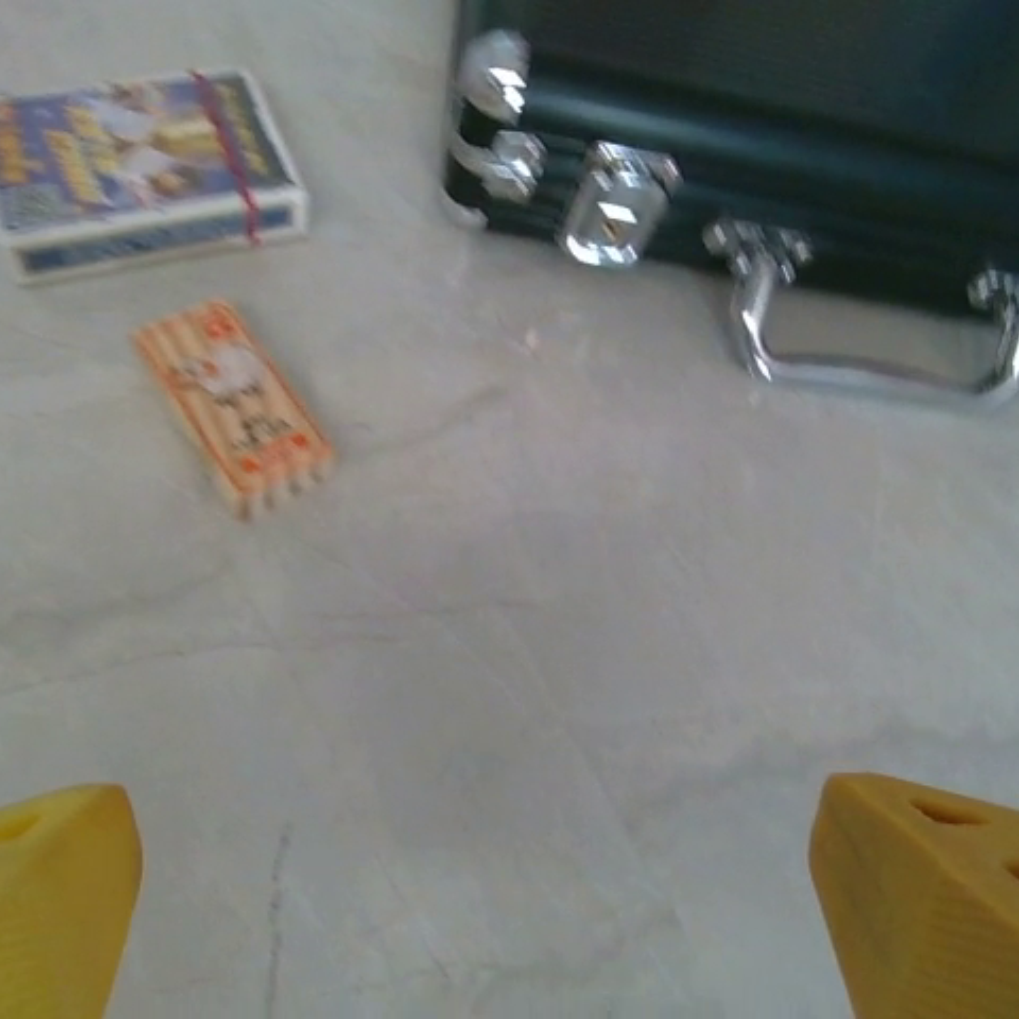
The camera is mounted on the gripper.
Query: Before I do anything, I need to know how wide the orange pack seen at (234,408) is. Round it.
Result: Around 3 centimetres, I'd say.
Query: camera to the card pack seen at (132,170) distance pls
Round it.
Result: 24 centimetres or so.
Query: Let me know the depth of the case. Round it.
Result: 24 centimetres or so.
